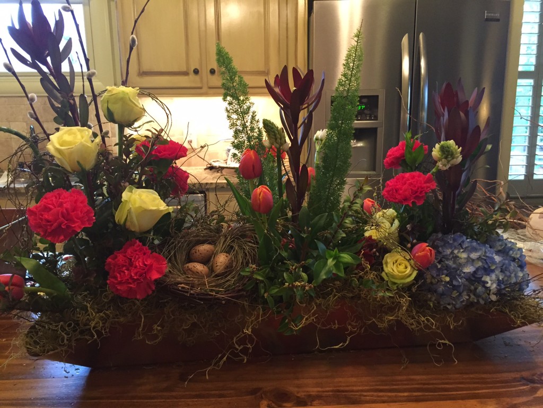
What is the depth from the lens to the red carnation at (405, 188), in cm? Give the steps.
Opposite edges: (383, 188), (435, 188)
Physical size across the view ~ 7.5 cm
Size in pixels = 435 - 383 = 52 px
Focal length ~ 450 px
Distance = focal length * physical size / size in pixels = 450 * 7.5 / 52 = 64.9 cm
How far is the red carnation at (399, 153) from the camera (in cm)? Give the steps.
Opposite edges: (385, 168), (427, 145)
Physical size across the view ~ 7.0 cm
Size in pixels = sqrt((427 - 385)**2 + (168 - 145)**2) = 48 px
Distance = focal length * physical size / size in pixels = 450 * 7.0 / 48 = 65.6 cm
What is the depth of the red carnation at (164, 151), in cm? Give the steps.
Opposite edges: (135, 147), (187, 151)
Physical size across the view ~ 7.3 cm
Size in pixels = sqrt((187 - 135)**2 + (151 - 147)**2) = 52 px
Distance = focal length * physical size / size in pixels = 450 * 7.3 / 52 = 63.2 cm
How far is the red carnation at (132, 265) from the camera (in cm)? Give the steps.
Opposite edges: (148, 247), (115, 294)
Physical size across the view ~ 7.4 cm
Size in pixels = sqrt((148 - 115)**2 + (294 - 247)**2) = 57 px
Distance = focal length * physical size / size in pixels = 450 * 7.4 / 57 = 58.4 cm
